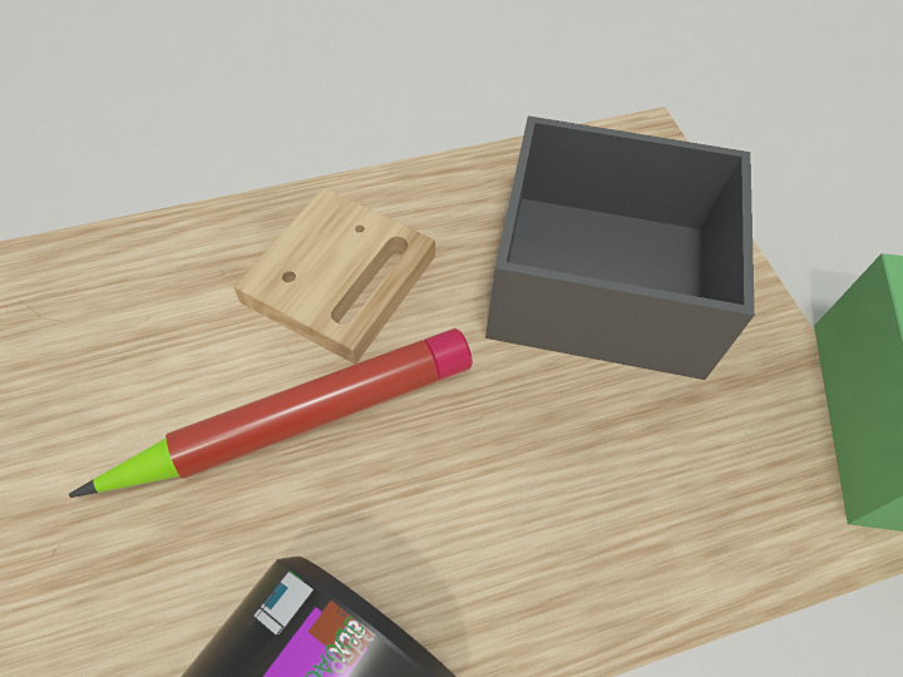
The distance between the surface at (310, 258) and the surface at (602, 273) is 0.121 metres.
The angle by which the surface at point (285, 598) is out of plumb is 56°.
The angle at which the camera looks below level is 60°.
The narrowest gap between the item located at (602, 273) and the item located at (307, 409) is 0.012 metres.
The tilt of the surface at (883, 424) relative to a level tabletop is 90°.
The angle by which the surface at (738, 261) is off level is 88°.
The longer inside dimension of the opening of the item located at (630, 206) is 0.080 metres.
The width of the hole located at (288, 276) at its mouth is 0.006 metres.
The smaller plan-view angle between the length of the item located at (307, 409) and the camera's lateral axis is 24°.
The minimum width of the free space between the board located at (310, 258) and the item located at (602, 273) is 0.028 metres.
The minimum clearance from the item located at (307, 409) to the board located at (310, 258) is 0.005 metres.
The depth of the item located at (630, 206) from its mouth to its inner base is 0.044 metres.
